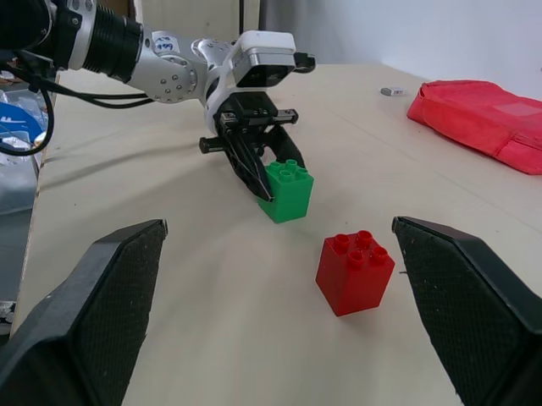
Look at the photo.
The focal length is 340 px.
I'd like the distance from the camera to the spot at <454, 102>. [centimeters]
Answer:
It's 49.4 centimeters away.
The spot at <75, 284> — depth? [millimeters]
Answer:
Approximately 63 millimeters.
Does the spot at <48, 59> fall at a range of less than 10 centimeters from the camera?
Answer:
No
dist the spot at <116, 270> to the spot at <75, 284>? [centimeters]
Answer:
Roughly 0.8 centimeters.
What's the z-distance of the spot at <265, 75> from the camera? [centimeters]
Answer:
Its depth is about 27.1 centimeters.
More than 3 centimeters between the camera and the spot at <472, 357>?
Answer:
Yes
